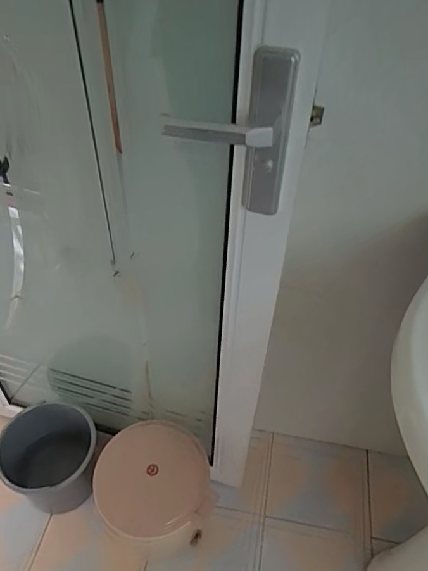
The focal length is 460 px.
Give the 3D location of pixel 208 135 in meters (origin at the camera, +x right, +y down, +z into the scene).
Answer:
(-0.005, -0.146, 0.444)

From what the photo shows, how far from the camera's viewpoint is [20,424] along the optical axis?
1125mm

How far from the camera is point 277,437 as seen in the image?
1.23 meters

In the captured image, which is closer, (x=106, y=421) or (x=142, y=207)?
(x=106, y=421)

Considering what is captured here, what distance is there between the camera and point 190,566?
100.2 centimetres

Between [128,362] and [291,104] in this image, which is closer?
[291,104]

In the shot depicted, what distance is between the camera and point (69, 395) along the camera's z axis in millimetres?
1018

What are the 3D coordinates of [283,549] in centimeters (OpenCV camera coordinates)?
(16.1, 61.3, 106.2)

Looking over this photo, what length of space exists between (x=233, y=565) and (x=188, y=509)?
26.5 centimetres

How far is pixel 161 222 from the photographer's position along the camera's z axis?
1238 millimetres

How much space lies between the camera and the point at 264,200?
0.52 m

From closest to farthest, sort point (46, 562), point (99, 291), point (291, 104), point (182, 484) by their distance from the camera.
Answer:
1. point (291, 104)
2. point (182, 484)
3. point (46, 562)
4. point (99, 291)

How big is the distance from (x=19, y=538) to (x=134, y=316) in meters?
0.77

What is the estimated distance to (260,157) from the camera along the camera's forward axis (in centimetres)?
48.5

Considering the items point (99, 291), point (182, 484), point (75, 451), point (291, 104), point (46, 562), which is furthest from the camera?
point (99, 291)

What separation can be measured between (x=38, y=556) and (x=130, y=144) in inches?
36.30

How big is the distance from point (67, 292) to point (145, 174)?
2.312ft

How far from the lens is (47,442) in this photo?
1137 mm

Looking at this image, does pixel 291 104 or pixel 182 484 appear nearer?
pixel 291 104

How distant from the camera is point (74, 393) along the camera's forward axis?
3.332ft

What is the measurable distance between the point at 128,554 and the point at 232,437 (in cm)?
35.0

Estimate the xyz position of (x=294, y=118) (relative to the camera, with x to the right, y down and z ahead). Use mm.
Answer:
(83, -172, 472)

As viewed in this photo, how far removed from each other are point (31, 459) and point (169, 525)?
46.9cm
